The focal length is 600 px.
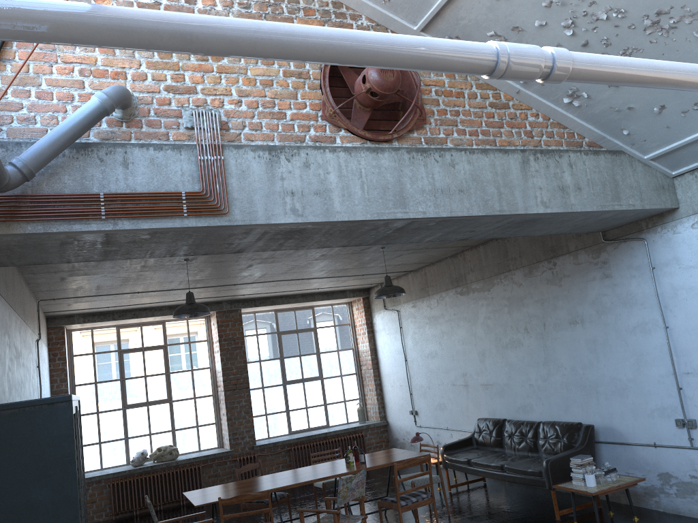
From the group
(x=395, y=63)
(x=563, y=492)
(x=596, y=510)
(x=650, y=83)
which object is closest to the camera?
(x=395, y=63)

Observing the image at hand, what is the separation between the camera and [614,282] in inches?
300

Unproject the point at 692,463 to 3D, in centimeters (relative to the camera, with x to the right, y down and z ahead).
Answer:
(386, 227, 678)

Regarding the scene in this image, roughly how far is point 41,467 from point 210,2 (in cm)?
383

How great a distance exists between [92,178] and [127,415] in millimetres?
9367

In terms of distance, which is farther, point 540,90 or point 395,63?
point 540,90

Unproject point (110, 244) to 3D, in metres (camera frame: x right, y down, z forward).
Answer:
(-1.88, -0.14, 4.76)

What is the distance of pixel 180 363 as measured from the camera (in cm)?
1311

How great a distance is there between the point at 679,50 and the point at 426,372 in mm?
8086

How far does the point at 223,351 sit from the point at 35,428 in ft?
30.7

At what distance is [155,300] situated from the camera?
11.4 meters

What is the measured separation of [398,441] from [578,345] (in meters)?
6.17

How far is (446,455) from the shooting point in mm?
9617

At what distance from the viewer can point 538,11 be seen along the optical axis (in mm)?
5152

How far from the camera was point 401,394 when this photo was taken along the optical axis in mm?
13052

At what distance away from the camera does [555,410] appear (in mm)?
8732

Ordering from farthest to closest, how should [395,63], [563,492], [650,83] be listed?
[563,492] → [650,83] → [395,63]

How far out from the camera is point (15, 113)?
4.37 metres

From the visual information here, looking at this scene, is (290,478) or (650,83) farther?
(290,478)

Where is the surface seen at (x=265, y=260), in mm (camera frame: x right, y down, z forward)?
(-1235, -15, 8938)

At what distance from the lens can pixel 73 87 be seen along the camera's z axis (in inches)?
180

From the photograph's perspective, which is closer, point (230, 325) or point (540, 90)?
point (540, 90)

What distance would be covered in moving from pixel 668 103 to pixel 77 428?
5.91 meters
